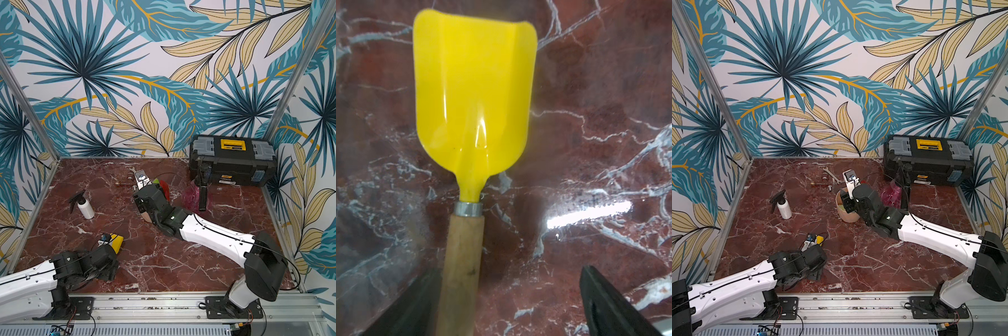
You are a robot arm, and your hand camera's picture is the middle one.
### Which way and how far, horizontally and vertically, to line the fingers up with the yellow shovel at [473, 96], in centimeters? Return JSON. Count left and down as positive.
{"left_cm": 2, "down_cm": -7}

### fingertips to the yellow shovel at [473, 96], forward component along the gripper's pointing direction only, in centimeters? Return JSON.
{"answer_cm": 6}

